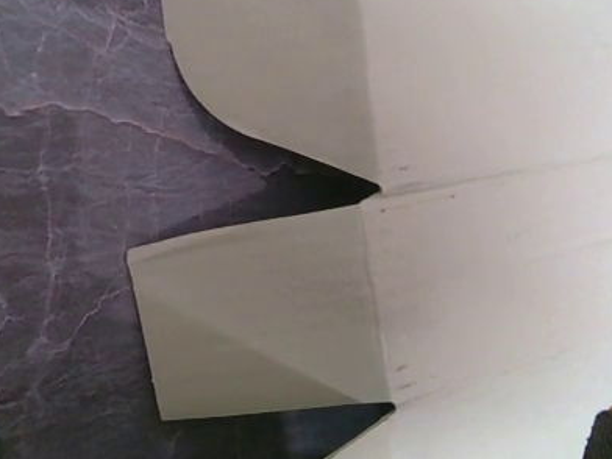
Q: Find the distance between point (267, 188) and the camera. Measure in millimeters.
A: 129 mm
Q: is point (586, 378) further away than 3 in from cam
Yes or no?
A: Yes
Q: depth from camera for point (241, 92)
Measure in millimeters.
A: 121 mm
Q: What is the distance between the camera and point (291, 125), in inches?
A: 4.9 in
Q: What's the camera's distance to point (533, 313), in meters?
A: 0.150 m
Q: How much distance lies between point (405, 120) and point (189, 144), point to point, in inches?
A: 1.8 in
